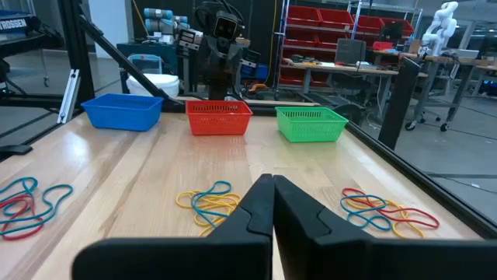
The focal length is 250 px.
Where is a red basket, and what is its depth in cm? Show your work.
Location: (218, 117)
Endpoints: (189, 117), (249, 117)
Size in pixels = 249 - 189 = 60 px
Physical size ≈ 13.7 cm
Depth = focal length · physical size / size in pixels = 250 · 13.7 / 60 = 57.1 cm
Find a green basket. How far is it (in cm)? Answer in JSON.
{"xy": [307, 124], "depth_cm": 56.7}
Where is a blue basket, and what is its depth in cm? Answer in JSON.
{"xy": [126, 112], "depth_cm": 55.4}
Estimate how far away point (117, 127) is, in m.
0.575
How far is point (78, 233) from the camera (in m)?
0.292
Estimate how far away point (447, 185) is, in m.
2.111
